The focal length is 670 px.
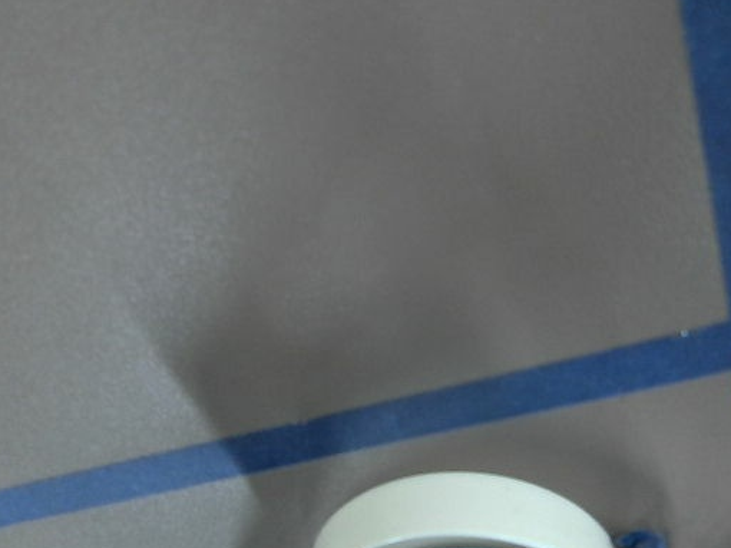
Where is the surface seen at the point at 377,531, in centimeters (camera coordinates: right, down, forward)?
(0.2, 4.6, 12.1)

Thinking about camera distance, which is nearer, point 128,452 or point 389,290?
point 389,290

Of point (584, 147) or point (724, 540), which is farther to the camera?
point (724, 540)

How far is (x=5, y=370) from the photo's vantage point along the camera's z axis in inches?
4.89

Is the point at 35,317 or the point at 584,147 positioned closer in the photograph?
the point at 584,147

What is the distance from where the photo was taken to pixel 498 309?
0.343 feet

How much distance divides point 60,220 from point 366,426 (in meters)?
0.061

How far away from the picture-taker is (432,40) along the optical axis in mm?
85

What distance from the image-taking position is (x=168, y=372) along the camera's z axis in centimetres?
12.0

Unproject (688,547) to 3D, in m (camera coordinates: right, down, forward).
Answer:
(0.063, 0.053, 0.127)

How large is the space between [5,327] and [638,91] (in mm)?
109

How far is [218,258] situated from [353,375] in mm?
30

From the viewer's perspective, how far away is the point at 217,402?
12.2cm

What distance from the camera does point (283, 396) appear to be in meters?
0.119

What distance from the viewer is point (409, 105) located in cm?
8.9

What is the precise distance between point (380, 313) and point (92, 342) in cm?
5.1

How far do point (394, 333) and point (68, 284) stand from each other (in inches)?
2.13

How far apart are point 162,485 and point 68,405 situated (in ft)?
0.081

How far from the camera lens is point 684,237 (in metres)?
0.094

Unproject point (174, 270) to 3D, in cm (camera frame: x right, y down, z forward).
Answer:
(-3.0, -0.1, 10.8)

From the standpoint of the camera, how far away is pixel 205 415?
0.124m
